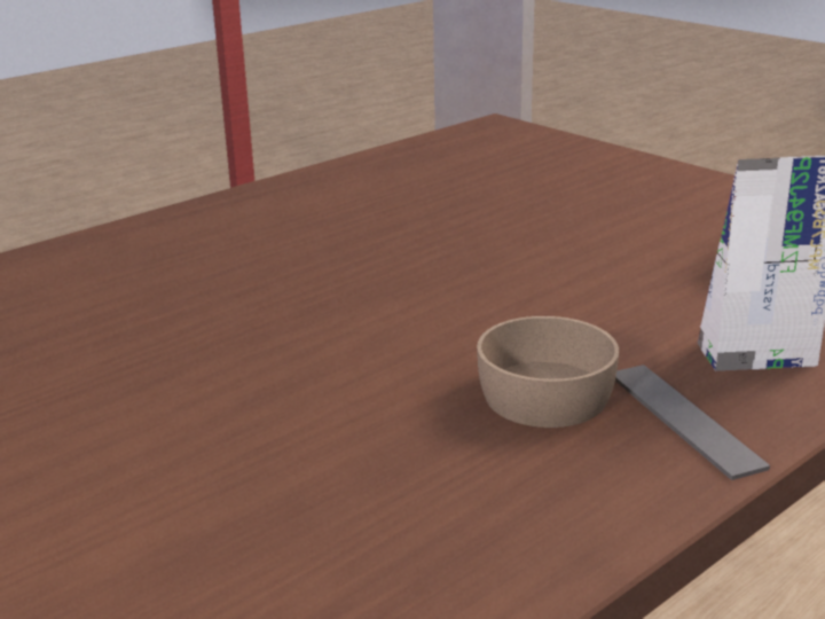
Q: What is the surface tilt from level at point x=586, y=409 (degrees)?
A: 77°
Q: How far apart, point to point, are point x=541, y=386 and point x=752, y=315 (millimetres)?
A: 160 mm
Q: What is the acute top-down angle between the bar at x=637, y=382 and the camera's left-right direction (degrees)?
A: 68°
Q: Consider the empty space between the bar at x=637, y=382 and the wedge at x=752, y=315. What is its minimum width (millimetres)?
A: 41 mm
